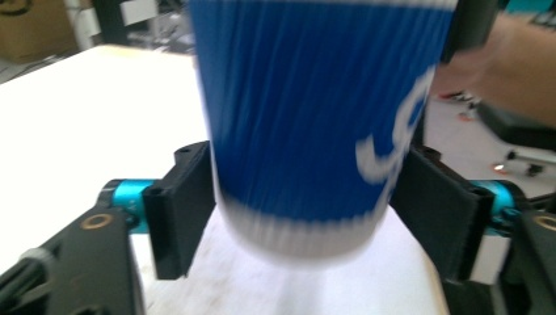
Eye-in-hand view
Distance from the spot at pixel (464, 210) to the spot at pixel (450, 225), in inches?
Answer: Around 0.3 inches.
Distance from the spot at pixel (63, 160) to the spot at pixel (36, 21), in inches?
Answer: Around 97.6 inches.
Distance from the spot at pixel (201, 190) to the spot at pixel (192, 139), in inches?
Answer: Around 9.6 inches.
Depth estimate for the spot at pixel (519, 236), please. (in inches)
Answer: About 2.6 inches.
